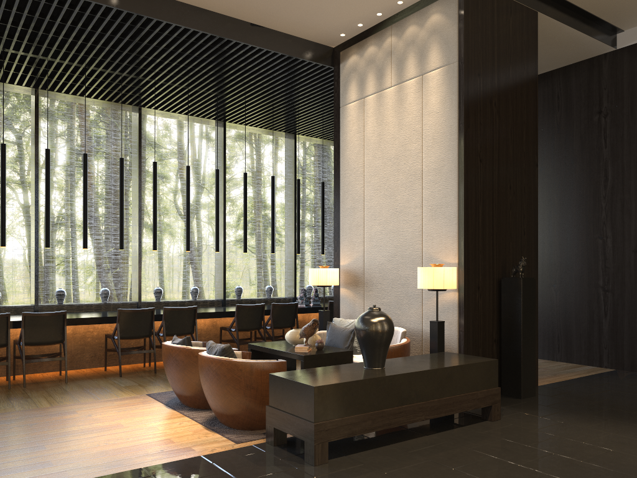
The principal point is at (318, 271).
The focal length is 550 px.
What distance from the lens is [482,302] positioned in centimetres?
558

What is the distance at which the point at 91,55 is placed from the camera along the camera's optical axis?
677 cm

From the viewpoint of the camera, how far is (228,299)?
9.86m

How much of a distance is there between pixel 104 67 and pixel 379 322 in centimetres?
599

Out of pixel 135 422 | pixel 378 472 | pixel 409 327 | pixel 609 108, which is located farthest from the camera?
pixel 609 108

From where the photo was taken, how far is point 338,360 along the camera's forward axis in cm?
518

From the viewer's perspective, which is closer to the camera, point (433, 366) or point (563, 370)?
point (433, 366)

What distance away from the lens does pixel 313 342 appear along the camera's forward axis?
534 cm

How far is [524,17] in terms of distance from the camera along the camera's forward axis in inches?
237

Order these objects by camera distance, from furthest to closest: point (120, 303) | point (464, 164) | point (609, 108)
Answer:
point (120, 303), point (609, 108), point (464, 164)

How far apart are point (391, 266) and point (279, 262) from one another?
4483 millimetres

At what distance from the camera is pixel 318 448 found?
3.60 metres

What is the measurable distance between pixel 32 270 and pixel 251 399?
5.30 m

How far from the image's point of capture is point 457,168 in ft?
18.1

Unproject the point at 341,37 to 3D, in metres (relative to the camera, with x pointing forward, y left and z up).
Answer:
(6.82, -0.28, 2.90)

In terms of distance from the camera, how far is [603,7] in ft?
21.3

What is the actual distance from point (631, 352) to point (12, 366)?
7.75 m

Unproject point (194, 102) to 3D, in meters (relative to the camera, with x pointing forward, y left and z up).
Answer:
(8.80, 1.98, 2.70)

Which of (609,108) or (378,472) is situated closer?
(378,472)

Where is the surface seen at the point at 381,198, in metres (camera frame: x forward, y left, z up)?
(6.43, -0.73, 0.85)

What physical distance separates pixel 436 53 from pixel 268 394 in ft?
12.8

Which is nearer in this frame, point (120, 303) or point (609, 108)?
point (609, 108)

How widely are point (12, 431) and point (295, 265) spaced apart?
6.68 metres
